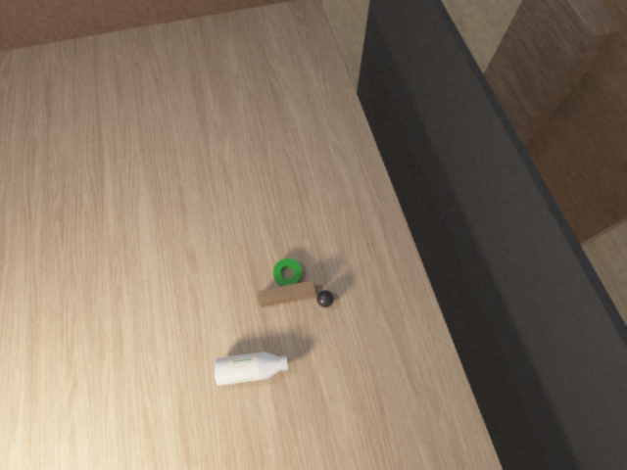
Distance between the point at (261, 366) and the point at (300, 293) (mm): 172
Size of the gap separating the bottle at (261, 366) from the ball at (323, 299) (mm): 127
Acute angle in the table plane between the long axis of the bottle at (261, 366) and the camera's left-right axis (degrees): 7
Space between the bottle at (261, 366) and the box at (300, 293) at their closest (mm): 101
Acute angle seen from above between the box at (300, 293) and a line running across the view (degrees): 12
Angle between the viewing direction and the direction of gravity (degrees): 23
